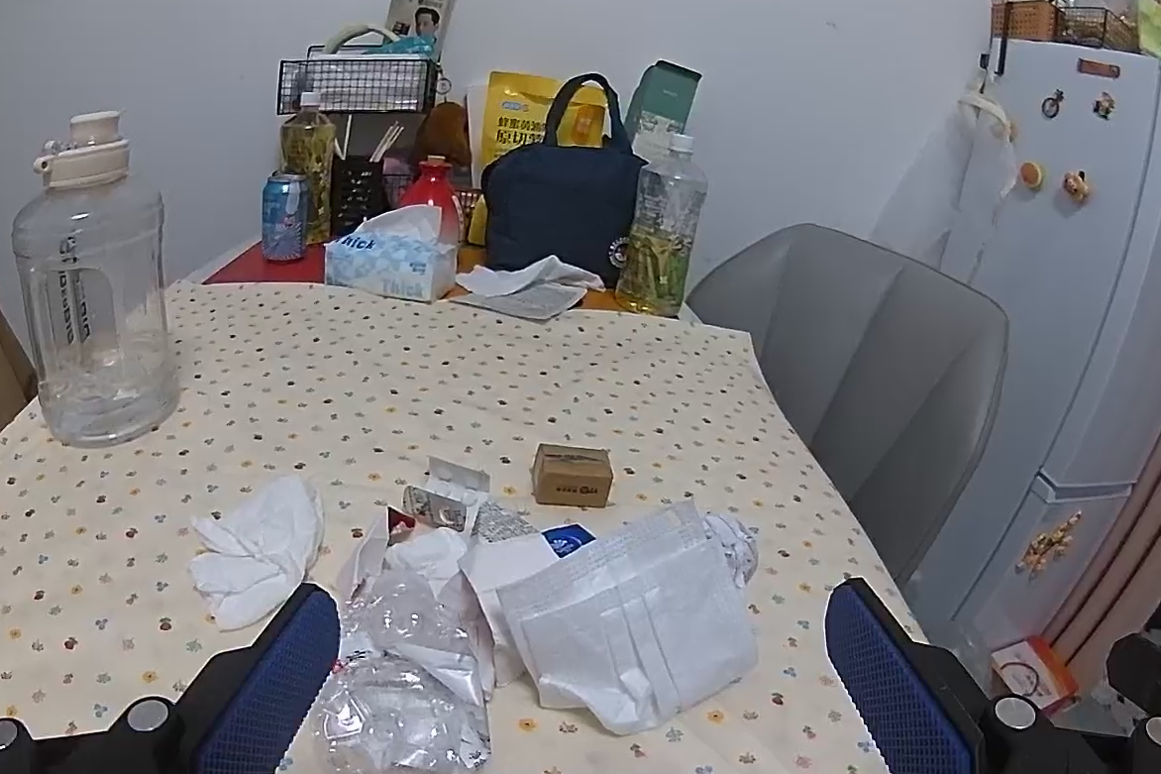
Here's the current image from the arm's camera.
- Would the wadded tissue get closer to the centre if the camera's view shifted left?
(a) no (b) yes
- (b)
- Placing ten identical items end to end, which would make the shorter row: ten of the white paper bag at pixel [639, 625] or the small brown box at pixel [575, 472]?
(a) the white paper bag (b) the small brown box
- (b)
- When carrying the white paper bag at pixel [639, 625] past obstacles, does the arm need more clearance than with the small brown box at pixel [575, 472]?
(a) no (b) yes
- (b)
